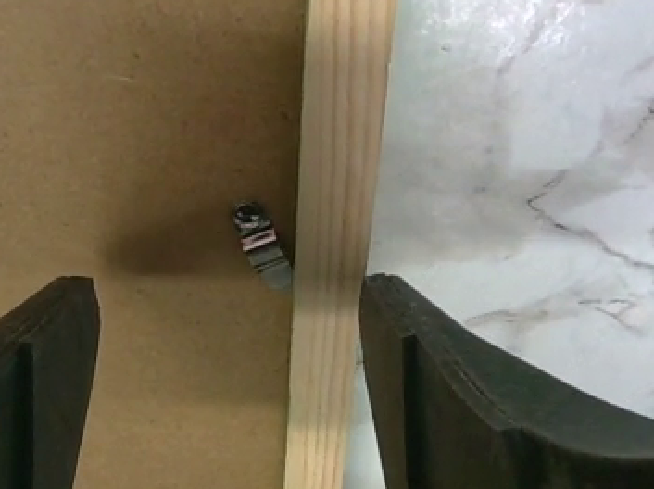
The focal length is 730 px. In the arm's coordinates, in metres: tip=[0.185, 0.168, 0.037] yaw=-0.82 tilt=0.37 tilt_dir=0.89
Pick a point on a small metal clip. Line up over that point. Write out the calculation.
Small metal clip: at (260, 239)
Spot straight below the gripper: (235, 248)
Offset right in the image: about 0.006 m
Offset up in the image: about 0.003 m
Image right, in the arm's axes = (cos(yaw), sin(yaw)) = (cos(-0.82), sin(-0.82)) = (0.682, -0.731)
Image up, in the arm's axes = (-sin(yaw), cos(yaw)) = (0.731, 0.682)
Move = offset right * image right + offset up * image up = 0.006 * (0.682, -0.731) + 0.003 * (0.731, 0.682) = (0.006, -0.002) m
Target = tip + move = (0.185, 0.168) + (0.006, -0.002) = (0.191, 0.166) m
Length of the move = sqrt(0.006^2 + (-0.002)^2) = 0.006 m
Lined up before moving (within 0.02 m)? 0.006 < 0.02, so yes
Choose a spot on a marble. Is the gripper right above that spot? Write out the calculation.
Marble: at (614, 186)
Spot straight below the gripper: (235, 248)
Offset right in the image: about 0.084 m
Offset up in the image: about 0.013 m
Image right, in the arm's axes = (cos(yaw), sin(yaw)) = (cos(-0.82), sin(-0.82)) = (0.682, -0.731)
Image up, in the arm's axes = (-sin(yaw), cos(yaw)) = (0.731, 0.682)
Move = offset right * image right + offset up * image up = 0.084 * (0.682, -0.731) + 0.013 * (0.731, 0.682) = (0.067, -0.053) m
Target = tip + move = (0.185, 0.168) + (0.067, -0.053) = (0.252, 0.115) m
Length of the move = sqrt(0.067^2 + (-0.053)^2) = 0.085 m
Lined up (within 0.02 m)? 0.085 >= 0.02, so no
